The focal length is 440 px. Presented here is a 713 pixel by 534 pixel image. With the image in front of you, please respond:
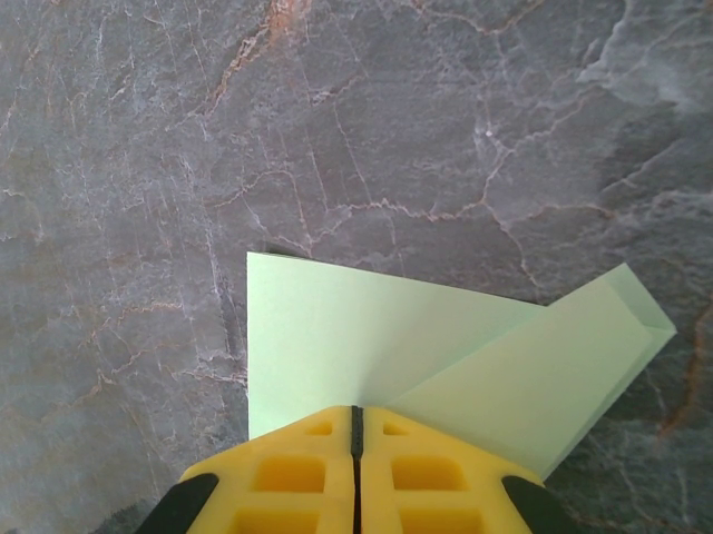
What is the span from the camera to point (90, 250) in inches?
6.19

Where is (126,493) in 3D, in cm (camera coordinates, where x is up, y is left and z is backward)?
(-9.0, 9.2, -16.9)

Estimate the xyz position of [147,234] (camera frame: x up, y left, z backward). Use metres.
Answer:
(0.009, 0.066, -0.134)

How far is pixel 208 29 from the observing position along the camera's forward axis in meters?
0.11

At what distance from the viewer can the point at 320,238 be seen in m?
0.10

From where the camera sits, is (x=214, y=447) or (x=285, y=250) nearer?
(x=285, y=250)

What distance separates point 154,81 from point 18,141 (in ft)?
0.35

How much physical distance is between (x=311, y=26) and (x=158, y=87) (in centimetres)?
5.6

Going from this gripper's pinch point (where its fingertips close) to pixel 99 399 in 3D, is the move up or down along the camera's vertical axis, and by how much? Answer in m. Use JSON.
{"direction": "down", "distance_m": 0.019}

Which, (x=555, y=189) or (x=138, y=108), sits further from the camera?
(x=138, y=108)

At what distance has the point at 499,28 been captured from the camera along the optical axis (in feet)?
0.22

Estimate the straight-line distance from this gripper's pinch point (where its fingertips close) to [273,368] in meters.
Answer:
0.03

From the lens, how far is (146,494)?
159 mm

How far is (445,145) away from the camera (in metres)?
0.08

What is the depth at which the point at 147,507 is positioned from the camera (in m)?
0.16

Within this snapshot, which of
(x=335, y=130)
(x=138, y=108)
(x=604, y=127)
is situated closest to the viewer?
(x=604, y=127)

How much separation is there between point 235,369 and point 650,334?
96 millimetres

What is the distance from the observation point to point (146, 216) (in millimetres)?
133

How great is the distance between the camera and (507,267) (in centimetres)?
7.3

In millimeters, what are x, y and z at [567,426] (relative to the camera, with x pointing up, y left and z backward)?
(-26, -33, -70)

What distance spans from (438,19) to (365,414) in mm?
73

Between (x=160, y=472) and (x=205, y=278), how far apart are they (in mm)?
80

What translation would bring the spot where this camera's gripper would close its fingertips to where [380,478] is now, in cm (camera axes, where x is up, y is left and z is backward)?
(0.4, -0.2, 3.1)

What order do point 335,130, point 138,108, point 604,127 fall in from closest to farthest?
1. point 604,127
2. point 335,130
3. point 138,108

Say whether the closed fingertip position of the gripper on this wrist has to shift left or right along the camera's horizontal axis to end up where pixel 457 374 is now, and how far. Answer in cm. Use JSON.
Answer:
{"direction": "right", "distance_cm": 1.7}

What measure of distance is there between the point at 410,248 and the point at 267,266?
39 millimetres
